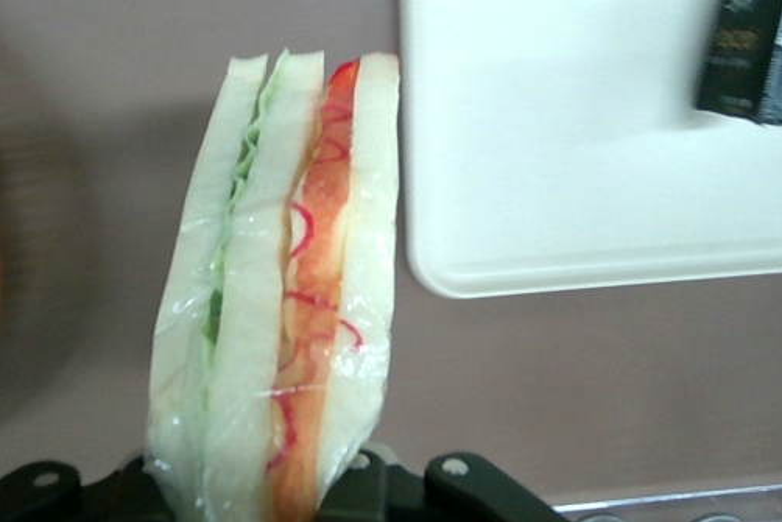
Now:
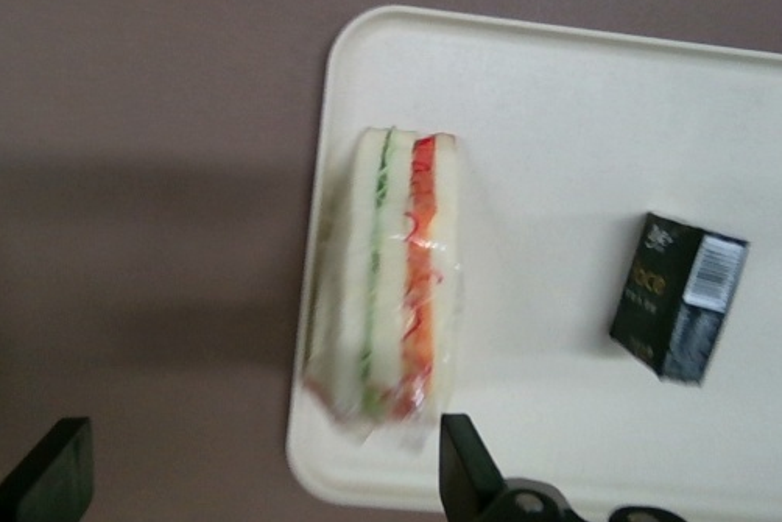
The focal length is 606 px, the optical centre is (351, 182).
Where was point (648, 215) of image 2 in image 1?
out of view
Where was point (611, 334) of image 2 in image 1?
[698, 103]
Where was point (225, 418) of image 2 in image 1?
hidden
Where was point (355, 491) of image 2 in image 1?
[474, 288]
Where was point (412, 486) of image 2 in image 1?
[524, 276]
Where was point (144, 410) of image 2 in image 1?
hidden
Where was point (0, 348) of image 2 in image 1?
[125, 211]
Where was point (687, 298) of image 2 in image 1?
out of view
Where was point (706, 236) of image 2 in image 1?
out of view
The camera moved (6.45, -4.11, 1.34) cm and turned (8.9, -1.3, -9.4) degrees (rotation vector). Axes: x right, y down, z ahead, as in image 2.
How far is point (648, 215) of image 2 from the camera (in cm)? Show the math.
Same point in image 1: out of view, so can't triangulate
Estimated depth ≈ 32.3 cm
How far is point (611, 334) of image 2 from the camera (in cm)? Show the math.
Same point in image 1: (698, 103)
Lens distortion: small
Without the rotation = (698, 103) rotated by (-8.9, 1.3, 9.4) degrees = (717, 256)
Parallax in x = 717 - 611 = 106 px
Pixels from centre = 717 - 351 = 366 px
Depth = (focal length · move right - pixels from centre · move ahead) / parallax = (606 · 6.45 - 366 · 1.34) / 106 = (3908.7 - 490.44) / 106 = 3418.26 / 106 = 32.2 cm
